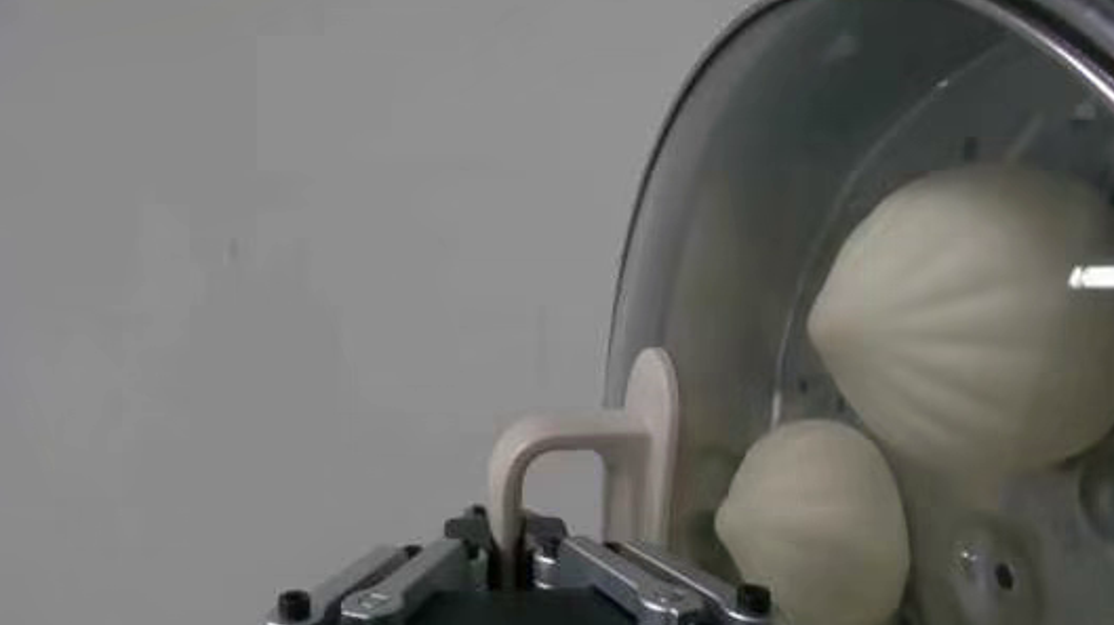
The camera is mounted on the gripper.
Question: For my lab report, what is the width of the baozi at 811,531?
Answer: The breadth of the baozi at 811,531 is about 5.9 centimeters.

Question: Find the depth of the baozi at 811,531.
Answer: The camera's distance to the baozi at 811,531 comes out to 22.9 centimeters.

